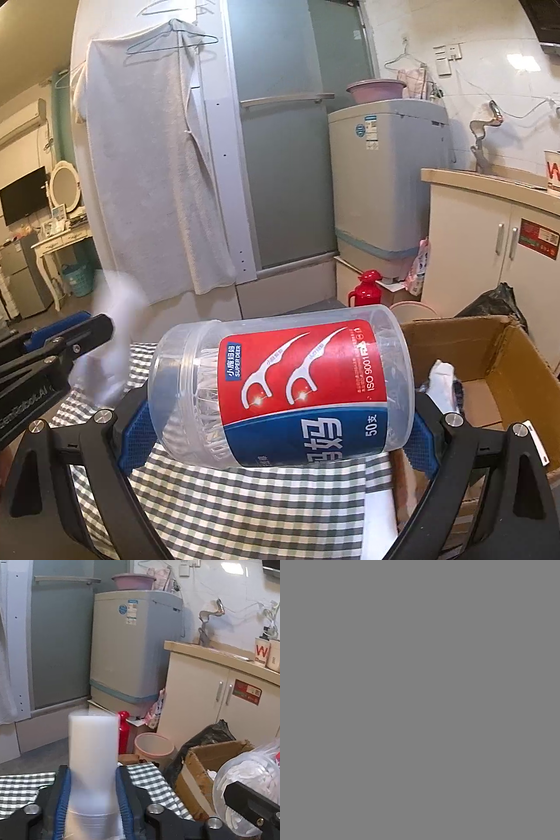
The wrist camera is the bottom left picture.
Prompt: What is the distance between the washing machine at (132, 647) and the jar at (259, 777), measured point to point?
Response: about 107.2 cm

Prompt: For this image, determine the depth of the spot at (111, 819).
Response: about 10.3 cm

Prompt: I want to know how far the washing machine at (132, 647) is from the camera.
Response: about 111.8 cm

